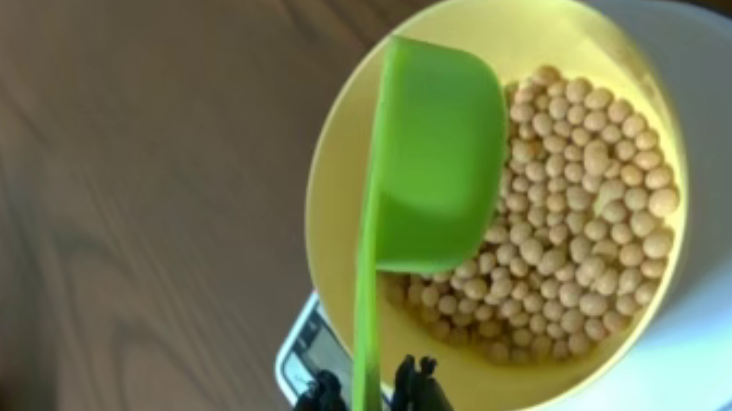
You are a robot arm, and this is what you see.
distant one of the surface at (211, 275), the surface at (472, 242) = surface at (211, 275)
the surface at (366, 275) depth value (cm) = 10.9
which nearer the surface at (285, 325) or the surface at (159, 18) = surface at (285, 325)
real distance the surface at (159, 18) to the surface at (472, 242) (cm) = 37.8
